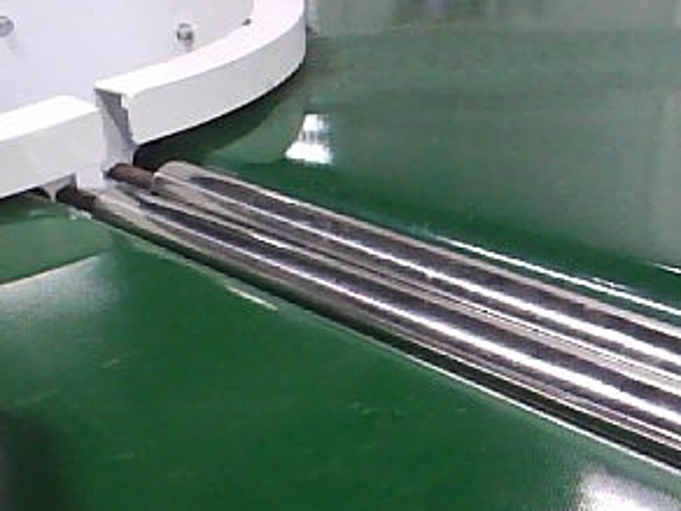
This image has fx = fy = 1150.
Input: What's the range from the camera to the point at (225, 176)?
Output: 67.0 centimetres
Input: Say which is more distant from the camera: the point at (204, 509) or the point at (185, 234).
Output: the point at (185, 234)
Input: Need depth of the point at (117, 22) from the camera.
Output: 109.6 centimetres
